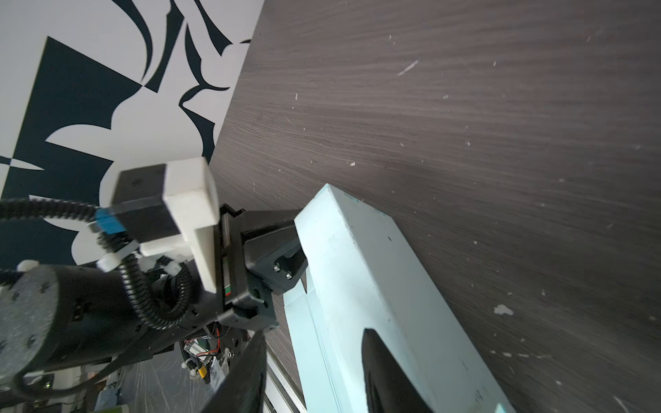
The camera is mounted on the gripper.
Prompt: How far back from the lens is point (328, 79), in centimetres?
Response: 34.6

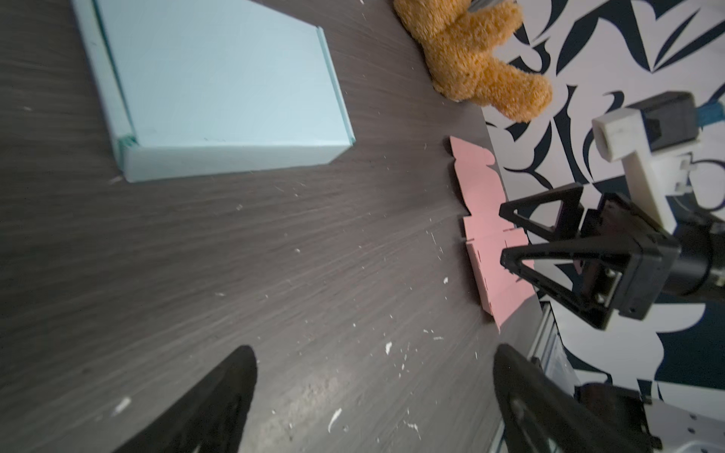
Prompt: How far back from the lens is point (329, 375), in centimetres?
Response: 20.4

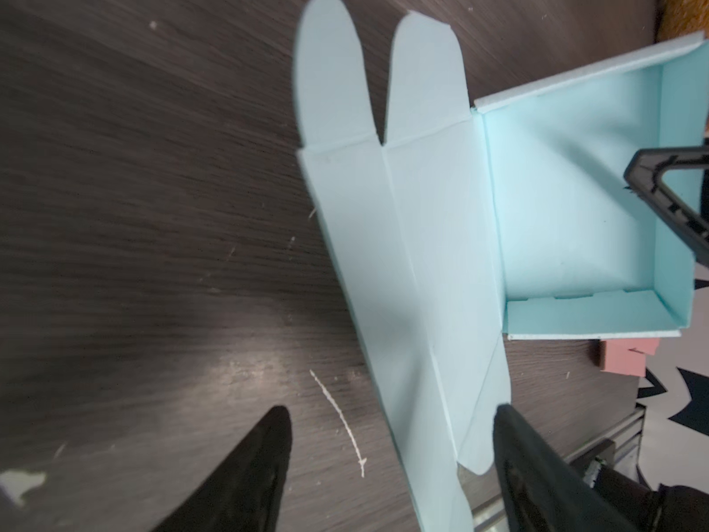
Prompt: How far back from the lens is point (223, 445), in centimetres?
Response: 14.0

